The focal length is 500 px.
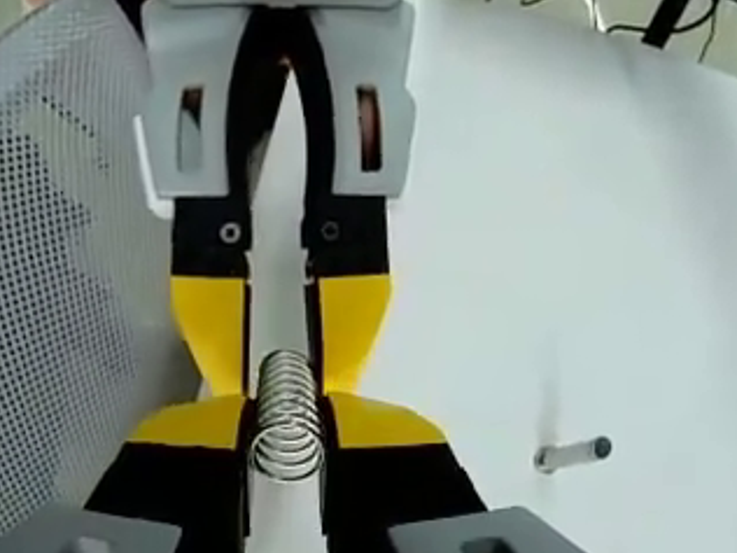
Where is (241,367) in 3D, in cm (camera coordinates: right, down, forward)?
(-3.4, 2.6, 13.4)

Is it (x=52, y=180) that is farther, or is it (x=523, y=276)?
(x=523, y=276)

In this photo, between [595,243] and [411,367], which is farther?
[595,243]

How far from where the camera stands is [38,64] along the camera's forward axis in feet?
0.499

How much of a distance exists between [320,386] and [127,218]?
0.153 metres

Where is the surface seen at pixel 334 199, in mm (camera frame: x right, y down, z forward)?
(-9, -22, 139)

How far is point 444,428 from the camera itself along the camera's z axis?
10.50 inches

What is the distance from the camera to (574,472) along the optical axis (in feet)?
0.863

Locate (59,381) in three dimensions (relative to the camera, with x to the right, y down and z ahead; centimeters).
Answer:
(-14.3, 5.7, 20.1)

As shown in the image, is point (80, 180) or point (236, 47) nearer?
point (236, 47)

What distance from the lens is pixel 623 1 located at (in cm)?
191.5

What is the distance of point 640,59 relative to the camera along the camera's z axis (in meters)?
0.458

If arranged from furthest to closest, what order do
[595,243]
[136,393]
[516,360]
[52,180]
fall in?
1. [595,243]
2. [516,360]
3. [136,393]
4. [52,180]

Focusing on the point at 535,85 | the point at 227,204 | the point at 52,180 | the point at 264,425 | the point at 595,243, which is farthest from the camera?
the point at 535,85

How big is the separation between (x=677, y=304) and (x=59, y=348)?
39.8 cm

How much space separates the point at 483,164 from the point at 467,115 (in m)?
0.050

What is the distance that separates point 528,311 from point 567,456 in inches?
4.00

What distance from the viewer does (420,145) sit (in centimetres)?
35.3

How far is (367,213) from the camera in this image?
141mm

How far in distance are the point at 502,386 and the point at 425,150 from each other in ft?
0.571

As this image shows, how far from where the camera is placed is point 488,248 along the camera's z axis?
32.2 centimetres

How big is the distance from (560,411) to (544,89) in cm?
27.6

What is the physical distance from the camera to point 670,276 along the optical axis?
1.096 ft
